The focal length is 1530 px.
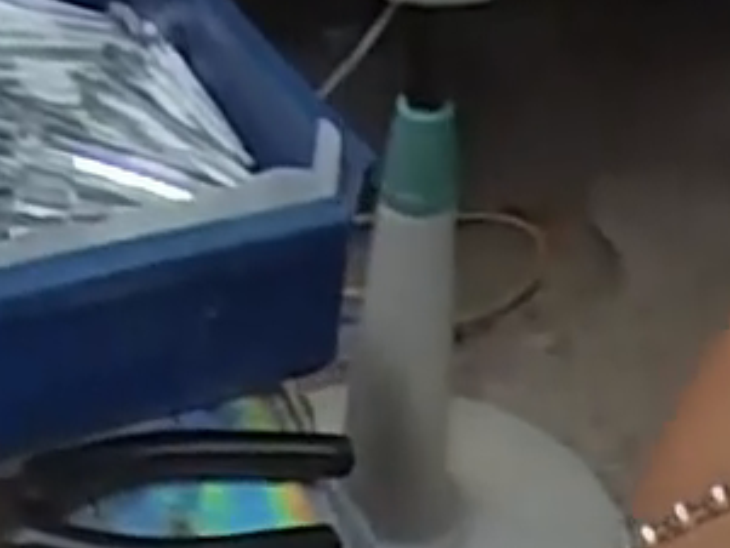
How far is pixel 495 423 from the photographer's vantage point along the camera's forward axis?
1.320 m

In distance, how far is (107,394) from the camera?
493 mm

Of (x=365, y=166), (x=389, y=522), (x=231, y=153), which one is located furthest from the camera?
(x=389, y=522)

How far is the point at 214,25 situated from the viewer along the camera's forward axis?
0.643 m

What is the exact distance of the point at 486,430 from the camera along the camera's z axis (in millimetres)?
1279

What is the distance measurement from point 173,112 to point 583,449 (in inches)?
32.97

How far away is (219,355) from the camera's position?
500mm

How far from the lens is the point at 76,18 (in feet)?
2.267

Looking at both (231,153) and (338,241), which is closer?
(338,241)

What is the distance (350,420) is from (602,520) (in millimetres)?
219

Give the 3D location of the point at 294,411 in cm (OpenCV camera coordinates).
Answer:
(-2.5, 4.9, 55.1)

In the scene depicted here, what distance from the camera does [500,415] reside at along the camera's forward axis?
134.0 cm

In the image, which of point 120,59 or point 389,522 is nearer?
point 120,59

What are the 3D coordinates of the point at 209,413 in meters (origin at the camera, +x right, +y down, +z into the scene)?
(-0.053, 0.048, 0.518)

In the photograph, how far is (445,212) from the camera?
1005 mm

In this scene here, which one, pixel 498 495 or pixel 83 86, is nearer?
pixel 83 86

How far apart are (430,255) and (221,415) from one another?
20.45 inches

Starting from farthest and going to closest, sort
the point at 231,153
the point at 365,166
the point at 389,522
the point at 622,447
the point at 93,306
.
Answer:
the point at 622,447 > the point at 389,522 > the point at 231,153 > the point at 365,166 > the point at 93,306

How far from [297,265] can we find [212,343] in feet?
0.127

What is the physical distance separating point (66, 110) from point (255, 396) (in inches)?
5.69

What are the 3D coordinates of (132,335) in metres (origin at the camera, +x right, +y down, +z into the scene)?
(-0.073, 0.019, 0.478)

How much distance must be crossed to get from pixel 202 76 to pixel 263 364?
16.7cm

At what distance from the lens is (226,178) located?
0.565 meters
